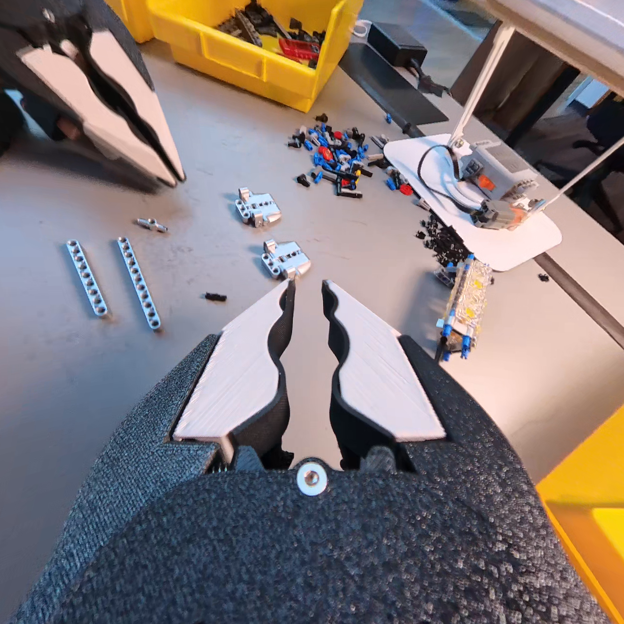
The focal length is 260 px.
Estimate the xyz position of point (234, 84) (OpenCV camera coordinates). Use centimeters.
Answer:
(-10.2, -30.1, 34.6)

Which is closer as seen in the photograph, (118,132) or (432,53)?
(118,132)

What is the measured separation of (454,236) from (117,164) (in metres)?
0.354

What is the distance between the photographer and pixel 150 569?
41 mm

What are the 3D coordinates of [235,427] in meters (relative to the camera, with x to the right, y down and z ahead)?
(-0.019, 0.029, 0.065)

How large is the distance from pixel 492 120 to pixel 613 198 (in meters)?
1.047

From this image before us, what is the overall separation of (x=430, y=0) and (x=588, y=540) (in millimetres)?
5434

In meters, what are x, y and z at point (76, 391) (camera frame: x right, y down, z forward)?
(-0.147, 0.050, 0.163)

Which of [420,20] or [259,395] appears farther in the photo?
[420,20]

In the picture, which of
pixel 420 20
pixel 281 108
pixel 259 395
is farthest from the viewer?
pixel 420 20

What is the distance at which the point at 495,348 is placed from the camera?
243 millimetres

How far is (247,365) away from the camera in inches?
3.27

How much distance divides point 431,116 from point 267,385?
1.745 ft

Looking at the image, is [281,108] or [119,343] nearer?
[119,343]

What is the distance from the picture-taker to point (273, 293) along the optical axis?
4.77 inches

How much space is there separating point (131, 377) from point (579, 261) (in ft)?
1.616

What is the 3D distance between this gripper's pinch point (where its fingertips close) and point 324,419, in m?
0.097

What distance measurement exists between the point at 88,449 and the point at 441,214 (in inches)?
14.88

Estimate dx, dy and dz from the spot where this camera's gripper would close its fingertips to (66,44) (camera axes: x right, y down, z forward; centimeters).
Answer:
(-17.3, -17.5, 3.2)

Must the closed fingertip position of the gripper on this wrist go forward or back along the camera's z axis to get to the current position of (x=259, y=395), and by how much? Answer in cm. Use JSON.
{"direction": "back", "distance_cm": 7.9}

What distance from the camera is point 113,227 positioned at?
8.65 inches

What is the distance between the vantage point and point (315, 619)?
1.45 inches

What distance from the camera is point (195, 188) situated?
0.257 metres

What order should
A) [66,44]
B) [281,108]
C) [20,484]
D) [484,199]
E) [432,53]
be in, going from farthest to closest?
[432,53], [281,108], [484,199], [66,44], [20,484]

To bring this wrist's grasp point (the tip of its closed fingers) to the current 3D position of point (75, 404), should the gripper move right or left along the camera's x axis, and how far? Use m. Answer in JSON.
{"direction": "left", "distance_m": 0.144}

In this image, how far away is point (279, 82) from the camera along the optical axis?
318 millimetres

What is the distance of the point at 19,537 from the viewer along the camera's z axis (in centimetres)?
13.1
